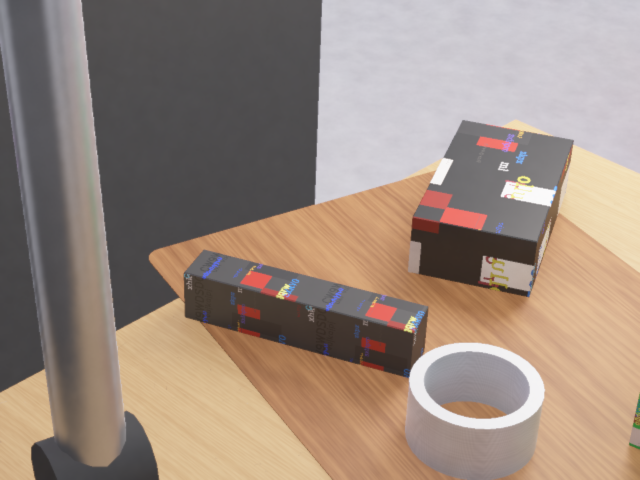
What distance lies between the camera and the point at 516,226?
1129 millimetres

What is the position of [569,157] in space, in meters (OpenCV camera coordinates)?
(0.229, -0.076, 1.248)

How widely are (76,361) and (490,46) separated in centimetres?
288.3

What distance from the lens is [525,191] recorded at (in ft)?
3.860

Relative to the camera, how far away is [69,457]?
77.2 cm

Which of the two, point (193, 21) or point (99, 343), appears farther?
point (193, 21)

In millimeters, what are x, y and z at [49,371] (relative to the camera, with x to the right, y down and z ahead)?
(-149, 73, 750)

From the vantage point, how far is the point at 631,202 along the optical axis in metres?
1.279

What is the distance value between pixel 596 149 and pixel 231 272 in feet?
6.957

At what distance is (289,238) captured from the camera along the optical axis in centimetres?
120.6

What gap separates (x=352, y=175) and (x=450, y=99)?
1.450 feet

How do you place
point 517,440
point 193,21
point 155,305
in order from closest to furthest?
point 517,440 < point 193,21 < point 155,305

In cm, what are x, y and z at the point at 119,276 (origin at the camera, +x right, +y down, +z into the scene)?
(-22.2, 4.0, 150.4)

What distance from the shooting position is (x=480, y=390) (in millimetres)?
1020

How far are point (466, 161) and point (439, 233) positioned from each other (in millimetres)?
108

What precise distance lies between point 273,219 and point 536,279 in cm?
24.3

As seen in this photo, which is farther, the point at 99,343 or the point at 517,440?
the point at 517,440

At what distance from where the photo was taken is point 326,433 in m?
0.992

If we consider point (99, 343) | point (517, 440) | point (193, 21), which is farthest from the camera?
point (193, 21)

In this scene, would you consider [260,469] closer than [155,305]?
Yes

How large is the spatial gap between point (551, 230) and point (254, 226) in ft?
0.875

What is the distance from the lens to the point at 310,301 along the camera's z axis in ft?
3.447

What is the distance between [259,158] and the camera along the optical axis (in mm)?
1598
